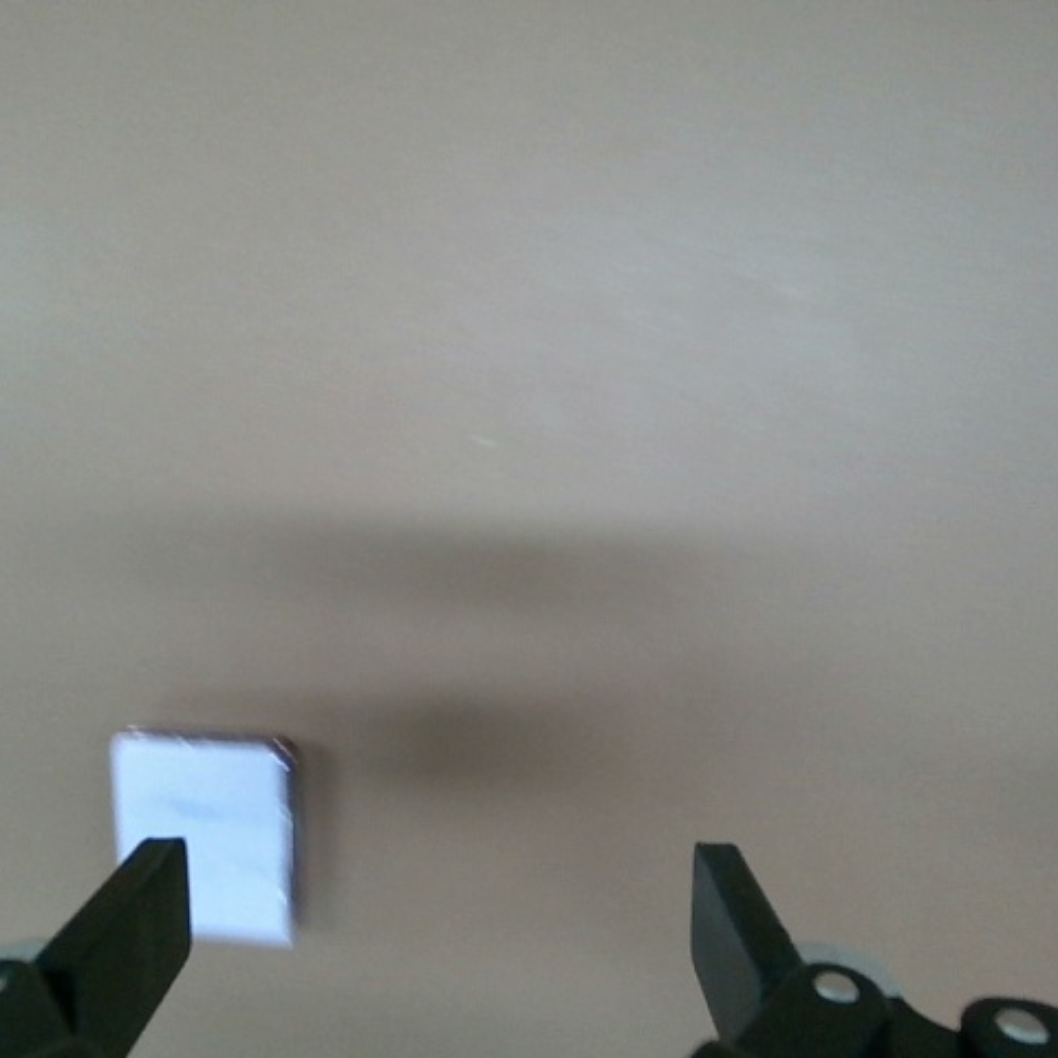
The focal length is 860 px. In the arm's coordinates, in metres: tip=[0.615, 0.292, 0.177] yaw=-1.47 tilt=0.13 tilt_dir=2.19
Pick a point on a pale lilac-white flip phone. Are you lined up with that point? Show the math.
Pale lilac-white flip phone: at (206, 834)
Where the gripper would land: (520, 625)
Gap right in the picture ≈ -0.133 m
Gap up in the picture ≈ -0.089 m
Picture right, in the arm's axes = (cos(yaw), sin(yaw)) = (cos(-1.47), sin(-1.47)) = (0.101, -0.995)
Picture up, in the arm's axes = (-sin(yaw), cos(yaw)) = (0.995, 0.101)
Move = gap right · picture right + gap up · picture up = -0.133 · (0.101, -0.995) + (-0.089) · (0.995, 0.101) = (-0.102, 0.123) m
Goal = tip + move = (0.615, 0.292) + (-0.102, 0.123) = (0.513, 0.415) m
Length of the move = √((-0.102)² + 0.123²) = 0.160 m
Lined up (within 0.02 m)? 0.160 ≥ 0.02, so no
